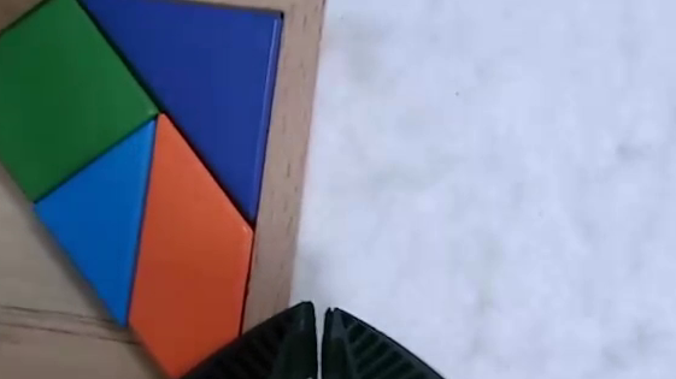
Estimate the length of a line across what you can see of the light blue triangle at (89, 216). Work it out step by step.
Actual size ~ 2.5 cm
Edge pixels: (35, 208), (141, 224)
Size in the image = sqrt((141 - 35)**2 + (224 - 208)**2) = 107 px
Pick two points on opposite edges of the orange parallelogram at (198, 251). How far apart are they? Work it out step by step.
Actual size ~ 2.6 cm
Edge pixels: (140, 243), (249, 259)
Size in the image = sqrt((249 - 140)**2 + (259 - 243)**2) = 110 px
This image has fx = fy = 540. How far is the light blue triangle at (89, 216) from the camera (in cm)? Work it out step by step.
Depth = focal length * actual size / size in the image = 540 * 2.5 / 107 = 12.6 cm
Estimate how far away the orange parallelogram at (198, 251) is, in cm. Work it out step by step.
Depth = focal length * actual size / size in the image = 540 * 2.6 / 110 = 12.8 cm
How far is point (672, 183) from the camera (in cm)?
14.2
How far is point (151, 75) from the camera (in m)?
0.13
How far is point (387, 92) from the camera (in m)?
0.14
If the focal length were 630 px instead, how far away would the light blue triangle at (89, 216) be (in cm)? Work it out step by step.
Depth = focal length * actual size / size in the image = 630 * 2.5 / 107 = 14.7 cm
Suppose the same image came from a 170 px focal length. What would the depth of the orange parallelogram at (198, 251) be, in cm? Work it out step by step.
Depth = focal length * actual size / size in the image = 170 * 2.6 / 110 = 4.0 cm
